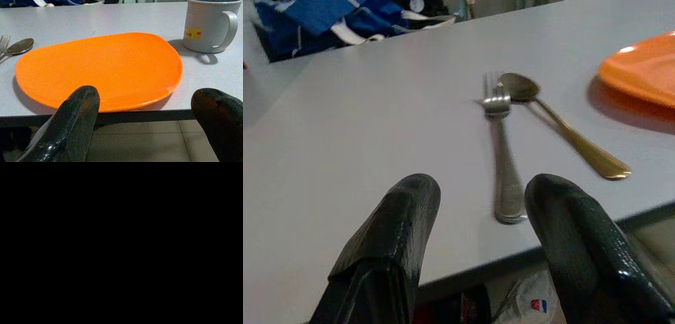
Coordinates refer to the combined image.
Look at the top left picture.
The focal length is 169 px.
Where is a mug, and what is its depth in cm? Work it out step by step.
Location: (209, 23)
Edges: (185, 21), (237, 27)
Size in pixels = √((237 - 185)² + (27 - 21)²) = 52 px
Actual size ≈ 8.4 cm
Distance = focal length × actual size / size in pixels = 169 × 8.4 / 52 = 27.3 cm
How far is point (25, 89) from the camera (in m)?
0.187
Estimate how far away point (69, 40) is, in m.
0.360
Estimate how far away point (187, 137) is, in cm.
94.3
